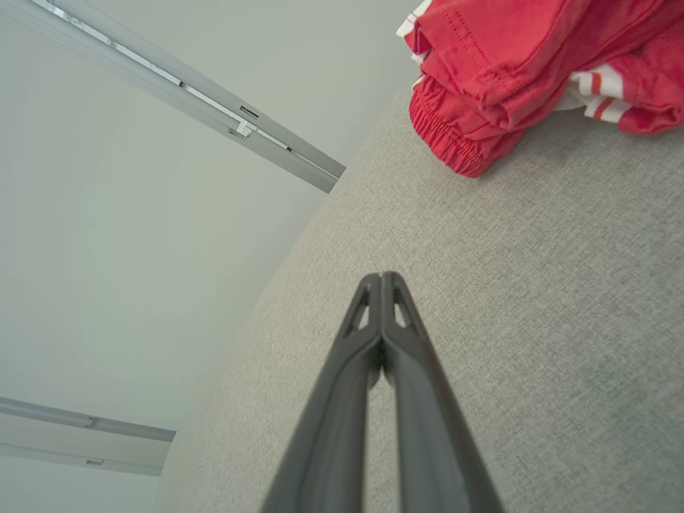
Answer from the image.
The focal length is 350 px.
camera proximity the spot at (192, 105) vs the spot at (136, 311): The spot at (192, 105).
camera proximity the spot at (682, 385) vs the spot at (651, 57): The spot at (682, 385).
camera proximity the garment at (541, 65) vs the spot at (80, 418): The garment at (541, 65).
